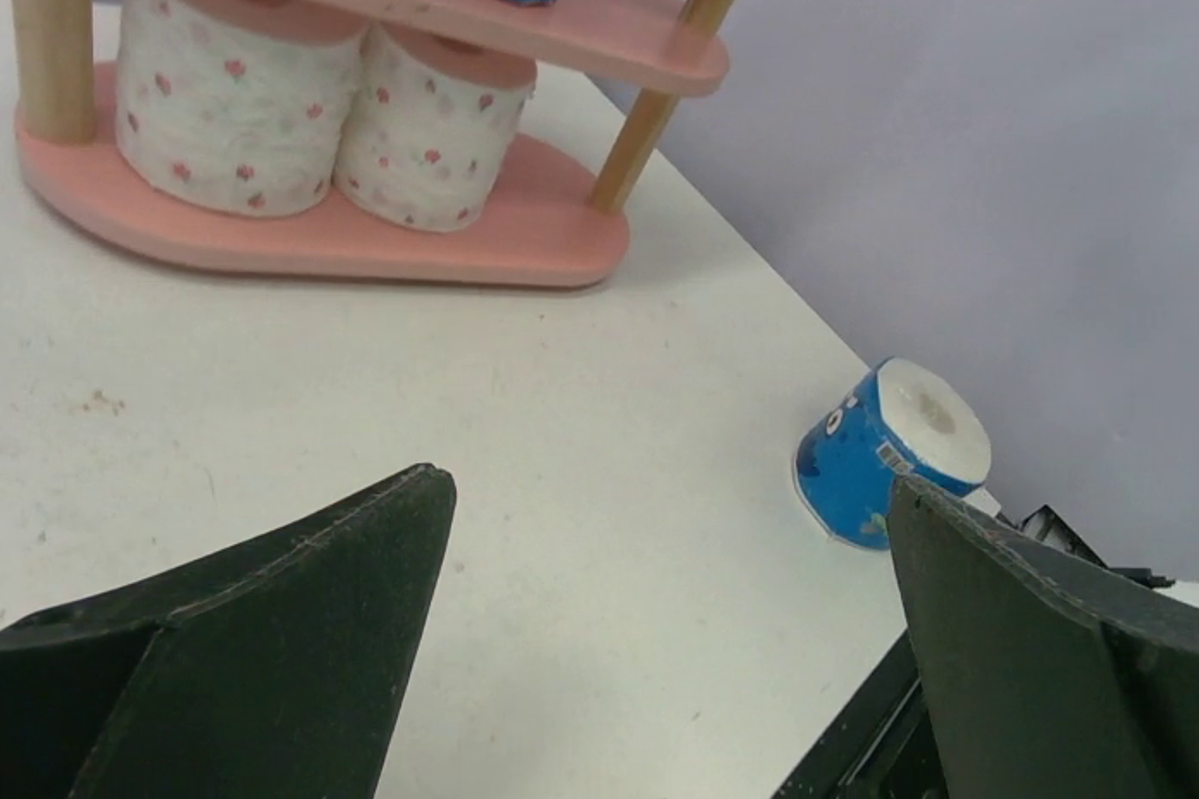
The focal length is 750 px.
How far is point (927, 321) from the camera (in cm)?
75.3
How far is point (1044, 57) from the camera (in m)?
0.630
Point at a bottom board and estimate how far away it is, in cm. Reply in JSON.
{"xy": [541, 243], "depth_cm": 56.1}
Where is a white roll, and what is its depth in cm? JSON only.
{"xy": [236, 55], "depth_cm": 36.2}
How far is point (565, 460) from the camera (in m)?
0.475
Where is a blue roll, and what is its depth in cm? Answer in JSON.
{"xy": [901, 429], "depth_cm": 50.0}
